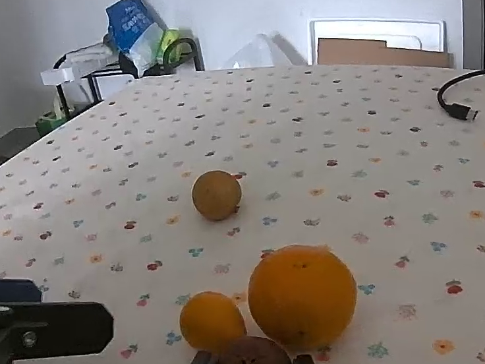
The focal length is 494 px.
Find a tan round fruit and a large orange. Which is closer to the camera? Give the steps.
Tan round fruit: pixel (217, 195), depth ≈ 25.3 cm
Large orange: pixel (302, 295), depth ≈ 16.6 cm
Compare the depths: 16.6 < 25.3
Closer to the camera: large orange
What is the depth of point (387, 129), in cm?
31.7
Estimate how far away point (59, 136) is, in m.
0.41
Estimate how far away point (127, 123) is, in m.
0.41
